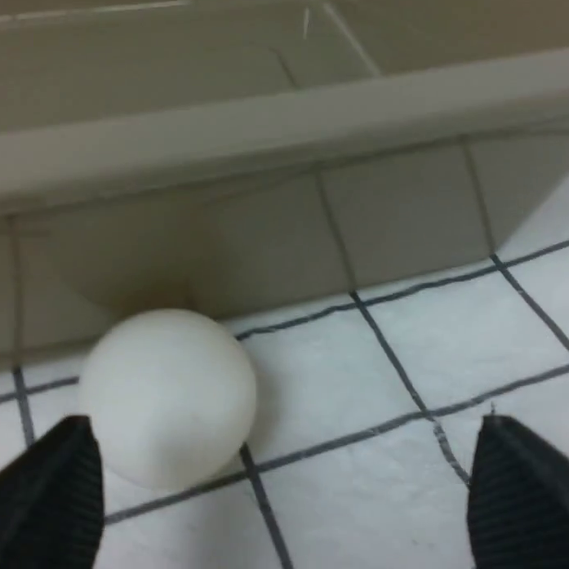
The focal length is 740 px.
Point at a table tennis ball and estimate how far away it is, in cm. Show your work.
Location: (168, 390)
Edges: (136, 316), (205, 478)
Span in pixels = sqrt((205 - 136)^2 + (478 - 316)^2) = 176 px
Actual span ≈ 3.9 cm
Distance = focal length * actual span / span in pixels = 740 * 3.9 / 176 = 16.4 cm
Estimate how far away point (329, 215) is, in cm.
15.5
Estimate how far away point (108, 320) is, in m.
0.175
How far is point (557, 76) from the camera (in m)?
0.125
